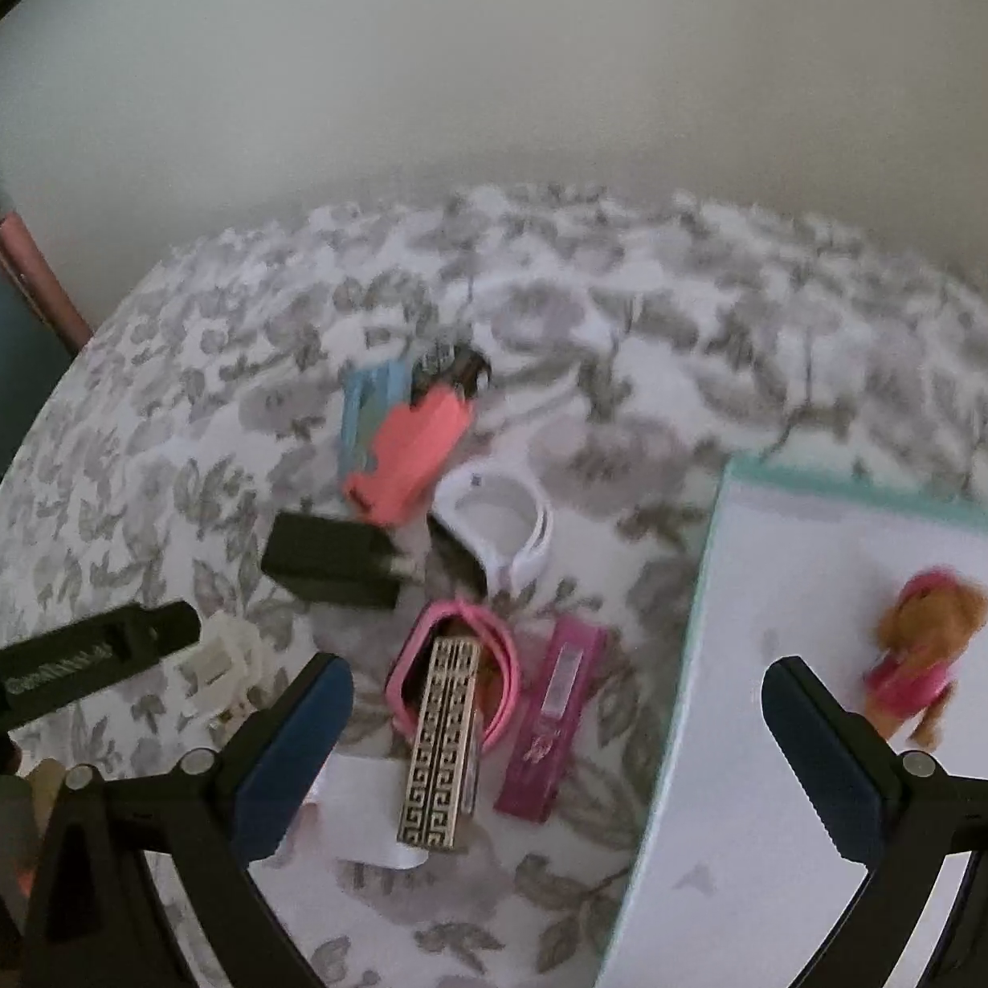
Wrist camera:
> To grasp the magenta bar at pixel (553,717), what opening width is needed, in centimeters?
Maybe 2.0 cm.
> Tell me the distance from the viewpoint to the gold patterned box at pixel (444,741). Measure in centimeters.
The depth is 15.2 cm.
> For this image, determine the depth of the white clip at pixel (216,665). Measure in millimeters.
The white clip at pixel (216,665) sits about 178 mm away.
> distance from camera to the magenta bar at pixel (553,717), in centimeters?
About 16.9 cm from the camera.
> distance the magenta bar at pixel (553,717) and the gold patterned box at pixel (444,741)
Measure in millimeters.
It comes to 40 mm.
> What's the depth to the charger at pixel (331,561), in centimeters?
I'd estimate 18.0 cm.
